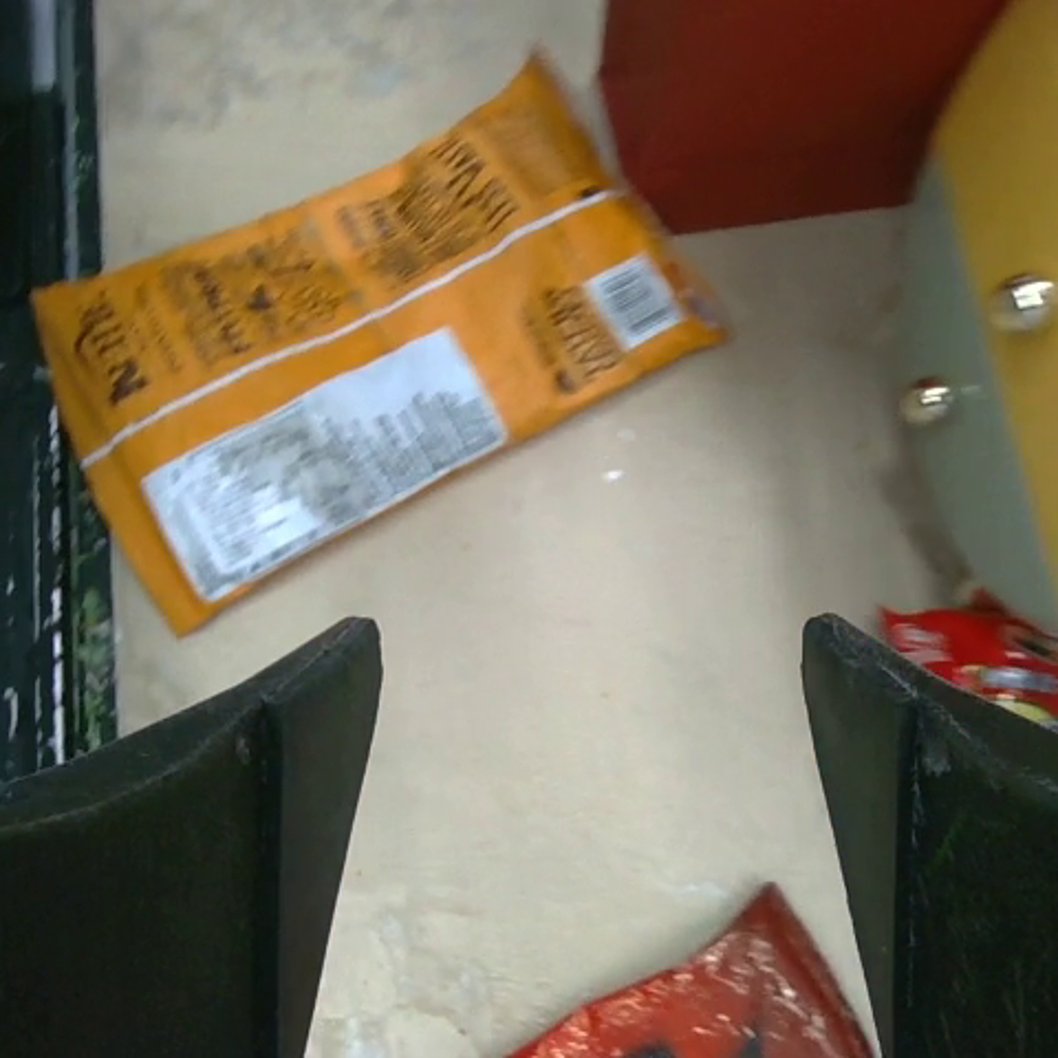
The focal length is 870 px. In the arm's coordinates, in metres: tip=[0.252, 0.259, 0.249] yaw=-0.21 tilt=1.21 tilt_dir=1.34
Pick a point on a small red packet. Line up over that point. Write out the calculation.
Small red packet: pixel (754, 997)
Going straight down, the gripper lands at: (557, 746)
Gap right in the picture ≈ 0.078 m
Gap up in the picture ≈ -0.097 m
Picture right, in the arm's axes = (cos(yaw), sin(yaw)) = (cos(-0.21), sin(-0.21)) = (0.978, -0.208)
Picture up, in the arm's axes = (-sin(yaw), cos(yaw)) = (0.208, 0.978)
Move = gap right * picture right + gap up * picture up = 0.078 * (0.978, -0.208) + (-0.097) * (0.208, 0.978) = (0.056, -0.111) m
Goal = tip + move = (0.252, 0.259) + (0.056, -0.111) = (0.308, 0.148) m
Length of the move = sqrt(0.056^2 + (-0.111)^2) = 0.124 m
Already lined up (within 0.02 m)? 0.124 >= 0.02, so no
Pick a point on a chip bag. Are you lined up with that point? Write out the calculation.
Chip bag: pixel (265, 384)
Going straight down, the gripper lands at: (557, 746)
Gap right in the picture ≈ -0.133 m
Gap up in the picture ≈ 0.153 m
Picture right, in the arm's axes = (cos(yaw), sin(yaw)) = (cos(-0.21), sin(-0.21)) = (0.978, -0.208)
Picture up, in the arm's axes = (-sin(yaw), cos(yaw)) = (0.208, 0.978)
Move = gap right * picture right + gap up * picture up = -0.133 * (0.978, -0.208) + 0.153 * (0.208, 0.978) = (-0.098, 0.177) m
Goal = tip + move = (0.252, 0.259) + (-0.098, 0.177) = (0.154, 0.436) m
Length of the move = sqrt((-0.098)^2 + 0.177^2) = 0.202 m
Lined up (within 0.02 m)? 0.202 >= 0.02, so no
